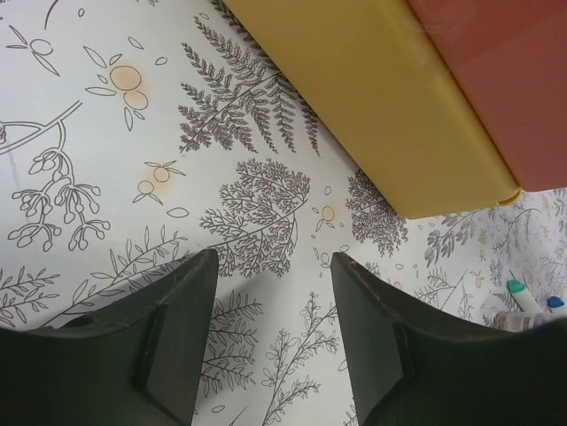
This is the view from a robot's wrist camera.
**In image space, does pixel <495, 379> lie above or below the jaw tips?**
below

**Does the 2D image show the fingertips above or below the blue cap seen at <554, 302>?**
above

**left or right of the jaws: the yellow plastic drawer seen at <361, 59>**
right

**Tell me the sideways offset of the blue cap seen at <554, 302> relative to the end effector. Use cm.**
right: 28.9 cm

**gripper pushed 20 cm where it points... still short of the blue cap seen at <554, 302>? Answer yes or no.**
no

